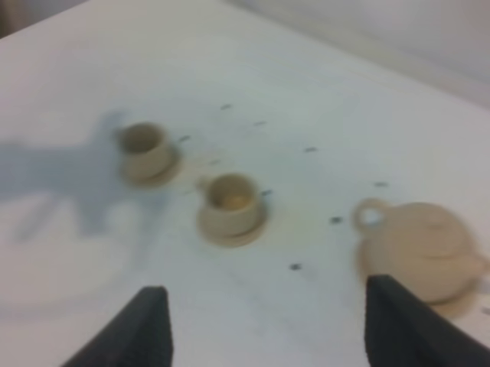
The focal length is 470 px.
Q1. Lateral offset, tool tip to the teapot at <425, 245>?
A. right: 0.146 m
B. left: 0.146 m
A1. A. right: 0.146 m

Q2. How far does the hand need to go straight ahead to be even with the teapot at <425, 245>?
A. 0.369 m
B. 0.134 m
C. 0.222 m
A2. C. 0.222 m

